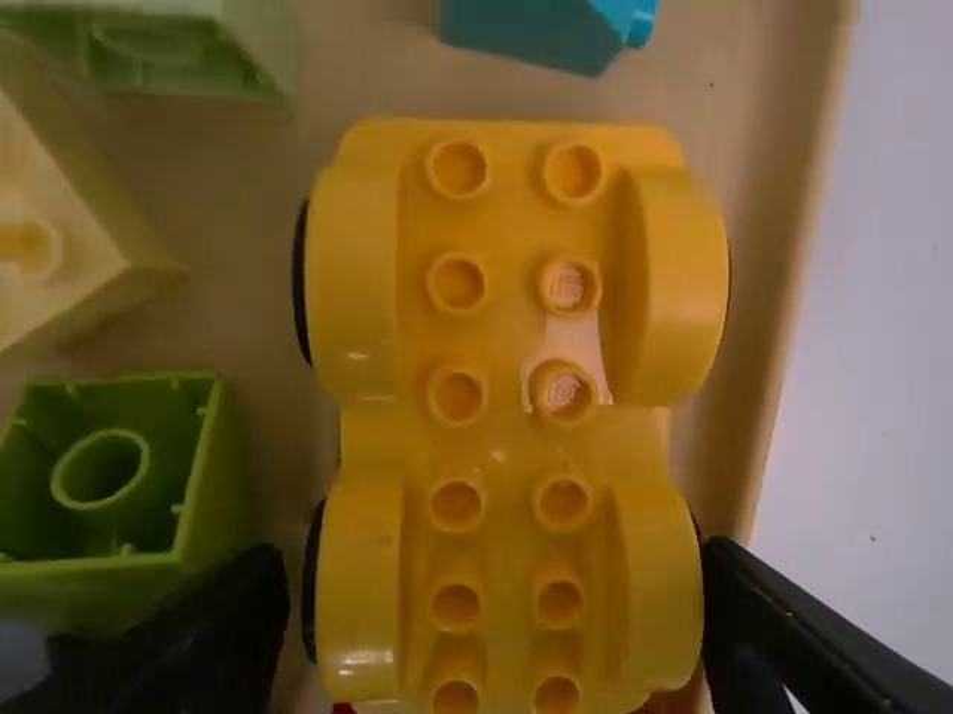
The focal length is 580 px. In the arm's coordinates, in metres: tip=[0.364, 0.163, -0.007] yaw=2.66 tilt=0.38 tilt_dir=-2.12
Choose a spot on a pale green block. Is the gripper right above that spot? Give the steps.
Pale green block: at (164, 45)
Where the gripper would land: (492, 573)
Offset right in the picture ≈ -0.047 m
Offset up in the picture ≈ 0.081 m
Picture right, in the arm's axes = (cos(yaw), sin(yaw)) = (cos(2.66), sin(2.66)) = (-0.886, 0.463)
Picture up, in the arm's axes = (-sin(yaw), cos(yaw)) = (-0.463, -0.886)
Move = offset right × picture right + offset up × picture up = -0.047 × (-0.886, 0.463) + 0.081 × (-0.463, -0.886) = (0.004, -0.094) m
New position = tip + move = (0.364, 0.163) + (0.004, -0.094) = (0.368, 0.069) m
Length of the move = √(0.004² + (-0.094)²) = 0.094 m
Lined up (within 0.02 m)? 0.094 ≥ 0.02, so no
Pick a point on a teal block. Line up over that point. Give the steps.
Teal block: at (520, 30)
Where the gripper would land: (492, 573)
Offset right in the picture ≈ 0.004 m
Offset up in the picture ≈ 0.089 m
Picture right, in the arm's axes = (cos(yaw), sin(yaw)) = (cos(2.66), sin(2.66)) = (-0.886, 0.463)
Picture up, in the arm's axes = (-sin(yaw), cos(yaw)) = (-0.463, -0.886)
Move = offset right × picture right + offset up × picture up = 0.004 × (-0.886, 0.463) + 0.089 × (-0.463, -0.886) = (-0.045, -0.077) m
New position = tip + move = (0.364, 0.163) + (-0.045, -0.077) = (0.319, 0.086) m
Length of the move = √((-0.045)² + (-0.077)²) = 0.089 m
Already lined up (within 0.02 m)? 0.089 ≥ 0.02, so no
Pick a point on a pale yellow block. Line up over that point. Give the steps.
Pale yellow block: at (66, 252)
Where the gripper would land: (492, 573)
Offset right in the picture ≈ -0.061 m
Offset up in the picture ≈ 0.052 m
Picture right, in the arm's axes = (cos(yaw), sin(yaw)) = (cos(2.66), sin(2.66)) = (-0.886, 0.463)
Picture up, in the arm's axes = (-sin(yaw), cos(yaw)) = (-0.463, -0.886)
Move = offset right × picture right + offset up × picture up = -0.061 × (-0.886, 0.463) + 0.052 × (-0.463, -0.886) = (0.030, -0.074) m
New position = tip + move = (0.364, 0.163) + (0.030, -0.074) = (0.394, 0.089) m
Length of the move = √(0.030² + (-0.074)²) = 0.080 m
Already lined up (within 0.02 m)? 0.080 ≥ 0.02, so no
